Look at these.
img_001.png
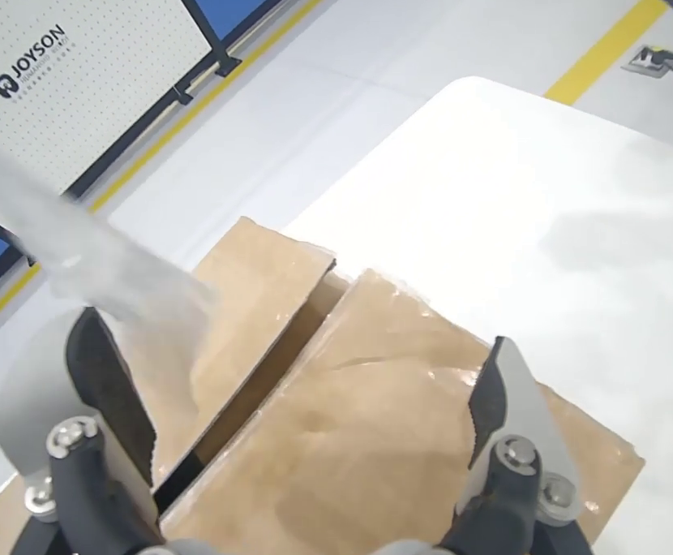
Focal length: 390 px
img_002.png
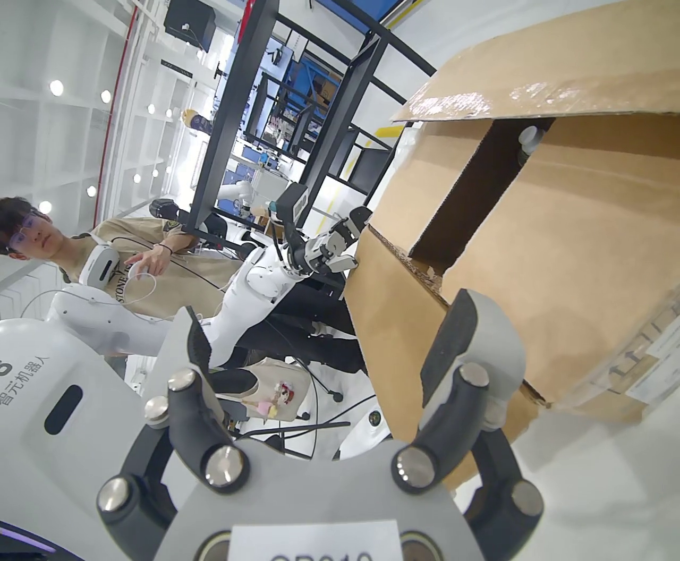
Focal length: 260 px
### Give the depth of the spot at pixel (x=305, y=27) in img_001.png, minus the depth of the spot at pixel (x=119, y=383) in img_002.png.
1.76 m.

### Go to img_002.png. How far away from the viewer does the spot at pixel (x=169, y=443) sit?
0.07 m.

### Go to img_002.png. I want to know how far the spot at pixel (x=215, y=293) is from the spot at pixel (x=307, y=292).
0.36 m.

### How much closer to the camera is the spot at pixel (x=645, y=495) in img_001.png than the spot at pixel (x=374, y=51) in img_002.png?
0.48 m.

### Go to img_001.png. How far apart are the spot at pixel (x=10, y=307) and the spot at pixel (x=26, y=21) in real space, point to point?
1.34 m.

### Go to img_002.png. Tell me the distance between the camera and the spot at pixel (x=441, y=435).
0.06 m.

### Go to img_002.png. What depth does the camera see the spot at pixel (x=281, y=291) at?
0.55 m.

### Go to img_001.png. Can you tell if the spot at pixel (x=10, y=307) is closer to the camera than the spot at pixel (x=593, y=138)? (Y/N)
N.

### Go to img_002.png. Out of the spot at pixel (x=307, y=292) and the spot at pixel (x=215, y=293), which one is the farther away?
The spot at pixel (x=307, y=292).

